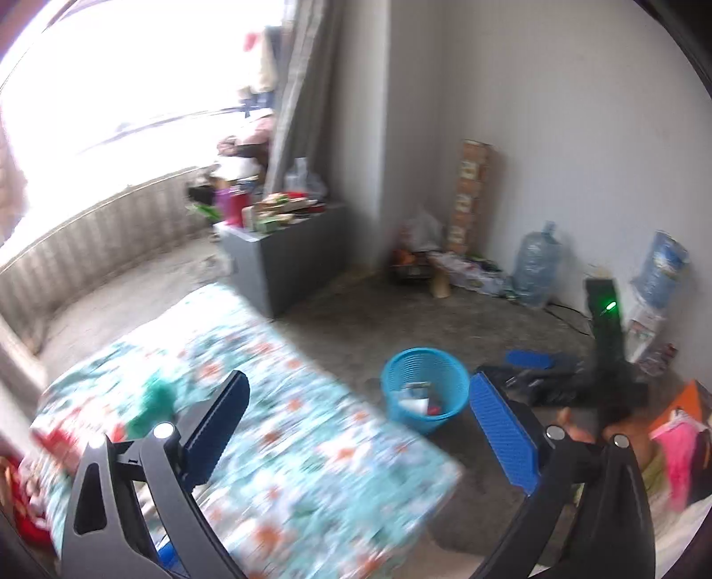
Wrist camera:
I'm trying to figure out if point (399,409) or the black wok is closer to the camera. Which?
not visible
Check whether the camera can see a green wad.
yep
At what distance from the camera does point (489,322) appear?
4 feet
